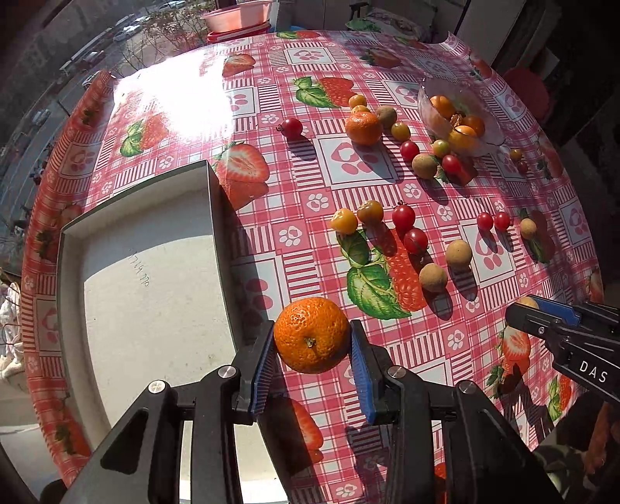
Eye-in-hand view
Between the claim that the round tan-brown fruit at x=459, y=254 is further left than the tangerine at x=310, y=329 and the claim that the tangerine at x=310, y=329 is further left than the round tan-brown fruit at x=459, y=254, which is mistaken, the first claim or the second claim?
The first claim
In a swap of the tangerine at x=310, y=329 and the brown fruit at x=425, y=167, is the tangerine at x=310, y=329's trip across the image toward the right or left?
Right
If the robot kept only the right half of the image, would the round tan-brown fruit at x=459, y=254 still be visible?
Yes
